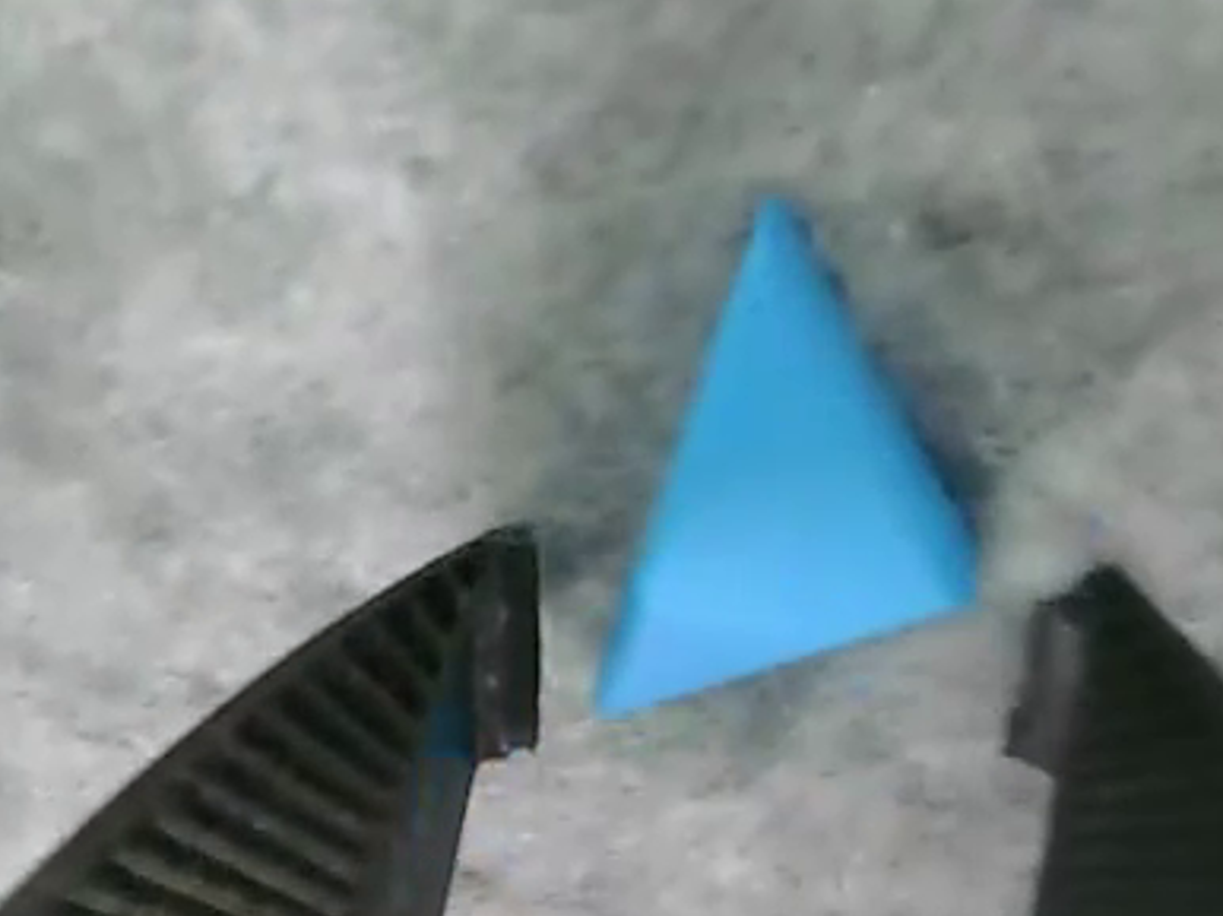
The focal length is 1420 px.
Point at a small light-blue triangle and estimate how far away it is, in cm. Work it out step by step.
Location: (787, 464)
Endpoints: (674, 451), (976, 556)
Size in pixels = sqrt((976 - 674)^2 + (556 - 451)^2) = 320 px
True size: about 2.6 cm
Distance = focal length * true size / size in pixels = 1420 * 2.6 / 320 = 11.5 cm
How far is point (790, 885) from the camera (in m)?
0.140
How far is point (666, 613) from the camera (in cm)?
11.4
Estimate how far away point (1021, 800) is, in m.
0.131
